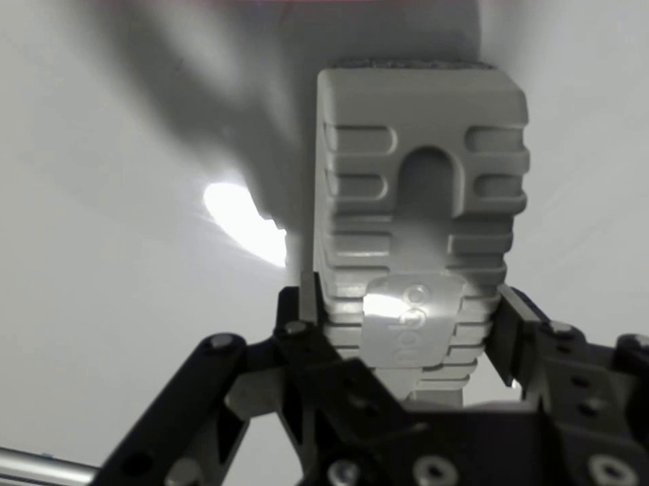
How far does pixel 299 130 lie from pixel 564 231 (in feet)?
0.39

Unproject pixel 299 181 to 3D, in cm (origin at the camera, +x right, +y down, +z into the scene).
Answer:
(-1.0, -2.4, 19.1)

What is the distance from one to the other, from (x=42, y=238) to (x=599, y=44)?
0.717ft

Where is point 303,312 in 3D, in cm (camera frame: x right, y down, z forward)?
(-0.6, 2.0, 14.2)

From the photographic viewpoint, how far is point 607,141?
185 millimetres

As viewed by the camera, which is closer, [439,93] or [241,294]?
[439,93]

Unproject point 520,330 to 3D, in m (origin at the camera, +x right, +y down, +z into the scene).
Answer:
(0.055, 0.025, 0.141)

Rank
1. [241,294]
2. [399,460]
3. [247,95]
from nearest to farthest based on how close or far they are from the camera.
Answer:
[399,460], [247,95], [241,294]

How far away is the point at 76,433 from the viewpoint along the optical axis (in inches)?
11.52

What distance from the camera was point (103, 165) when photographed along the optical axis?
183mm

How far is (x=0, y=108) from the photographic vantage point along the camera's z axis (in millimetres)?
167

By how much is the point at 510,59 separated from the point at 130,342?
8.18 inches

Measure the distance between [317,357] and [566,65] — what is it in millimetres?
131

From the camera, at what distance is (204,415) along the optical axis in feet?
0.32

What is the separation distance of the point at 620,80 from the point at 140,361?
9.55 inches

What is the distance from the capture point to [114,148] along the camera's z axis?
17.9cm

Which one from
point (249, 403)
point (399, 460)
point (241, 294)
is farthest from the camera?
point (241, 294)

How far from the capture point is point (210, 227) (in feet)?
0.67

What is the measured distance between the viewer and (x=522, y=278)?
225 millimetres

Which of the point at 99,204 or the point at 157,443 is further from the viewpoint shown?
the point at 99,204

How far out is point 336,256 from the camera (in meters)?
0.14

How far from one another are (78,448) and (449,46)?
1.005ft
